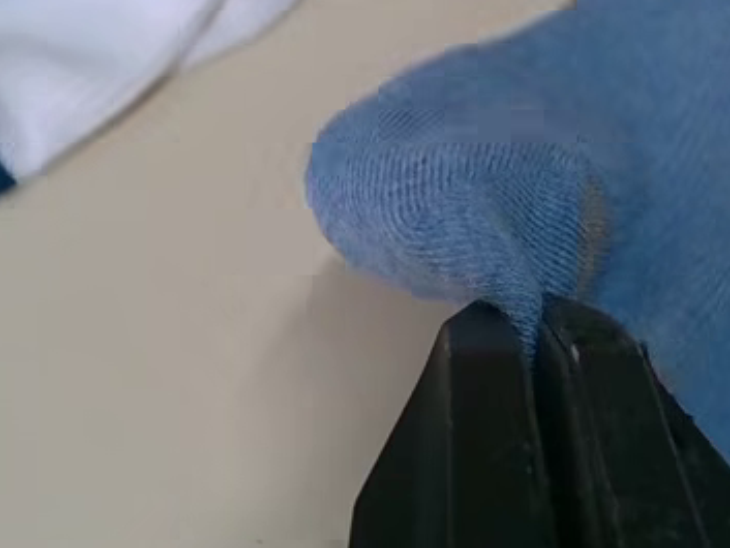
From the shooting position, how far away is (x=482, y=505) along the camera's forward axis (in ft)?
0.202

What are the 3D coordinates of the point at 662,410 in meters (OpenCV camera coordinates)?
(0.026, 0.012, 0.070)

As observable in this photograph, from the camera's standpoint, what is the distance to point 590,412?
0.069 m

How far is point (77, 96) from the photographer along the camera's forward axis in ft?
0.689

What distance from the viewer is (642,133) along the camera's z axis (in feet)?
0.541

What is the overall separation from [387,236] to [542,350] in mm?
29

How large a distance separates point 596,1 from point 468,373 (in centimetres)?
16.4

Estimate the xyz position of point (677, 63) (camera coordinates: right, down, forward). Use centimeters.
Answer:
(7.1, -4.8, 17.8)

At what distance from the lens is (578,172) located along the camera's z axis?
10.4 centimetres

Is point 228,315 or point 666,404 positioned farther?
point 228,315

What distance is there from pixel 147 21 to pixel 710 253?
0.158 metres

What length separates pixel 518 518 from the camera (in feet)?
0.199

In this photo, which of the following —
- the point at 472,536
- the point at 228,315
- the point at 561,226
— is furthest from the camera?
the point at 228,315

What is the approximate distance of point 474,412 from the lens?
0.228ft

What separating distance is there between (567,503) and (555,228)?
42 mm

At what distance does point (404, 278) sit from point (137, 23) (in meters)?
0.153

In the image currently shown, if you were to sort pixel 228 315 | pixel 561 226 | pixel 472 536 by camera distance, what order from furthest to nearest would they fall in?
pixel 228 315 > pixel 561 226 > pixel 472 536

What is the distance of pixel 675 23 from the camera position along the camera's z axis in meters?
0.189

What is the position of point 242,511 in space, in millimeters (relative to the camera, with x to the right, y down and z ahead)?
(-21, 41, 146)

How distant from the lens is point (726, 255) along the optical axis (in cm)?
14.7

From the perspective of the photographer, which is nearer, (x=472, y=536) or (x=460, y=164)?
(x=472, y=536)

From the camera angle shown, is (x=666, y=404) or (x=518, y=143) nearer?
(x=666, y=404)

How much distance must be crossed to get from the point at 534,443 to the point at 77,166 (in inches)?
6.59
